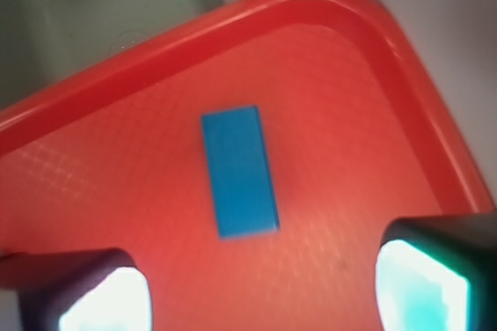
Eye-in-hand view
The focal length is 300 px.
Question: Width of the blue block please. [cm] Number only.
Answer: 2.9

Question: longest dimension the blue block
[cm] Number only.
Answer: 6.2

Question: Looking at this photo, what's the depth of the blue block in cm? Number only.
Answer: 14.8

